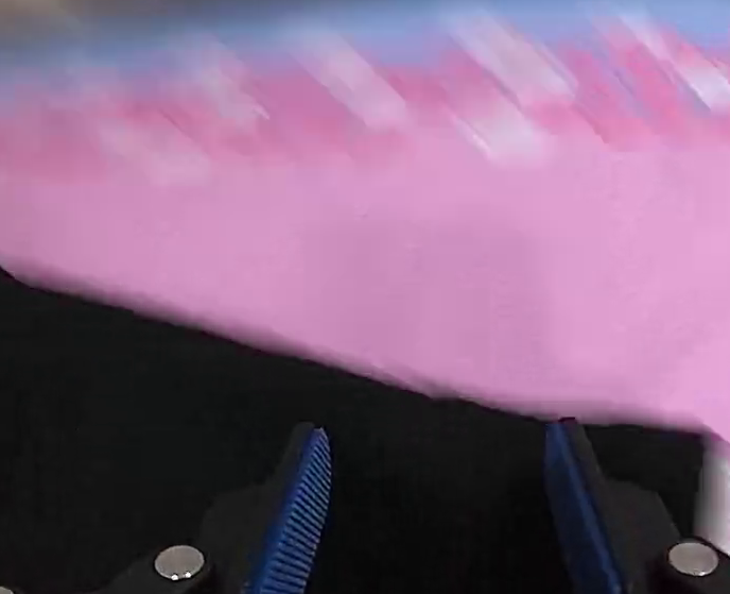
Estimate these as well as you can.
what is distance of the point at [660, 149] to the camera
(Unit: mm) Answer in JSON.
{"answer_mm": 267}
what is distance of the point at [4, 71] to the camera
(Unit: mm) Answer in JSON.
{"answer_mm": 455}
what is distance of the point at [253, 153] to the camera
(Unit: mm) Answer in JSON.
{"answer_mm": 316}
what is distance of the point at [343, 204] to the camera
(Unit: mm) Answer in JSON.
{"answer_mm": 279}
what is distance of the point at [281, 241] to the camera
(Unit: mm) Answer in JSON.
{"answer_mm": 271}
